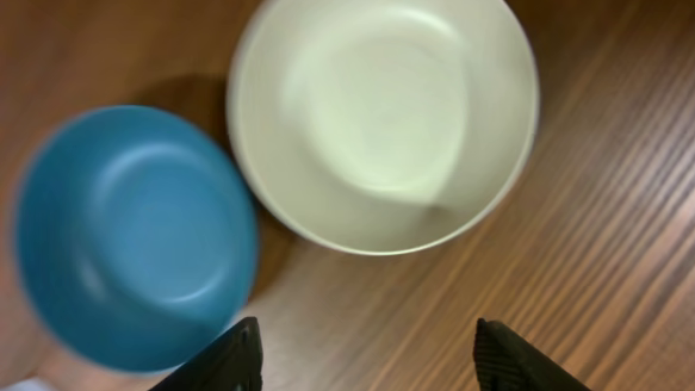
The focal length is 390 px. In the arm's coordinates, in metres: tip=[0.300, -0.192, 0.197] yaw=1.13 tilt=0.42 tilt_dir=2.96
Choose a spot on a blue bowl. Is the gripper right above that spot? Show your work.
Blue bowl: pixel (136, 231)
Going straight down, the gripper lands at: (407, 241)
Gap right in the picture ≈ -0.236 m
Gap up in the picture ≈ -0.004 m
Picture right, in the arm's axes = (cos(yaw), sin(yaw)) = (cos(1.13), sin(1.13)) = (0.427, 0.904)
Picture up, in the arm's axes = (-sin(yaw), cos(yaw)) = (-0.904, 0.427)
Move = gap right × picture right + gap up × picture up = -0.236 × (0.427, 0.904) + (-0.004) × (-0.904, 0.427) = (-0.097, -0.215) m
Target = tip + move = (0.300, -0.192) + (-0.097, -0.215) = (0.203, -0.407) m
Length of the move = √((-0.097)² + (-0.215)²) = 0.236 m
Lined up (within 0.02 m)? 0.236 ≥ 0.02, so no
